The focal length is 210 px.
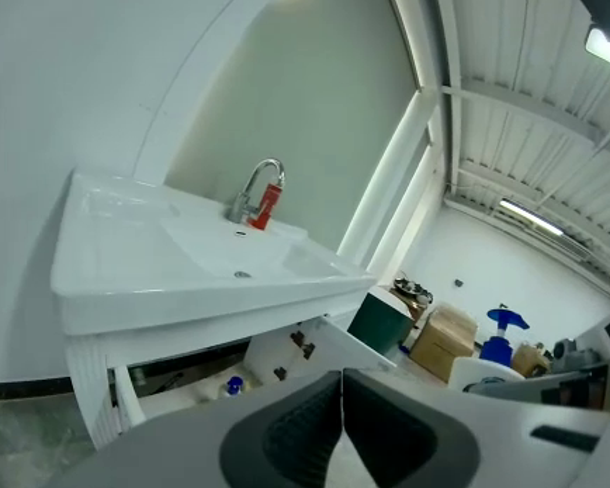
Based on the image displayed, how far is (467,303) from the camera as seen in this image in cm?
347.5

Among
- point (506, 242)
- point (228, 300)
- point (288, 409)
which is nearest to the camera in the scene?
point (288, 409)

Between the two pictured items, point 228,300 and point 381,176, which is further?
point 381,176

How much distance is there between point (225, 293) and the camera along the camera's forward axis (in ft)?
0.919

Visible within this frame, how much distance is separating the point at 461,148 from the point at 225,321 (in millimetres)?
3843

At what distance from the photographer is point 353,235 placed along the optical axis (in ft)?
6.633

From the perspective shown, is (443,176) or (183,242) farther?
(443,176)

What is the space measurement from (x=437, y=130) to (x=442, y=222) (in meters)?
2.452

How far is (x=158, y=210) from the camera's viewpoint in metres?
0.566

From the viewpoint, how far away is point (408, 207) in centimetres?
298.9

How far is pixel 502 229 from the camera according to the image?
10.780 ft

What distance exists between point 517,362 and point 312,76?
5.248 metres

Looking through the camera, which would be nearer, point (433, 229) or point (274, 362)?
point (274, 362)

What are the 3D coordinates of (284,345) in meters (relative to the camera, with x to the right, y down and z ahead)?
(-0.085, 0.375, 0.742)

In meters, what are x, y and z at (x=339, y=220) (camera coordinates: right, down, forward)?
(0.289, -0.207, 1.786)

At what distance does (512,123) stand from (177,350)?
10.707 feet

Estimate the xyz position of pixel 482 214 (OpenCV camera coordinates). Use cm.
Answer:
(366.0, -71.9, 349.5)

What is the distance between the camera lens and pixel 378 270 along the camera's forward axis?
324.0 cm

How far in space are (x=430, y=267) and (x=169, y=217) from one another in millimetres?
4661

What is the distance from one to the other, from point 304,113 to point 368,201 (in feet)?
3.820

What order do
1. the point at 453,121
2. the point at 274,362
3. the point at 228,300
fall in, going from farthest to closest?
the point at 453,121, the point at 274,362, the point at 228,300

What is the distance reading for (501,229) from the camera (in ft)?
10.820

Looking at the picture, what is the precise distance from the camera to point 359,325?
1229mm
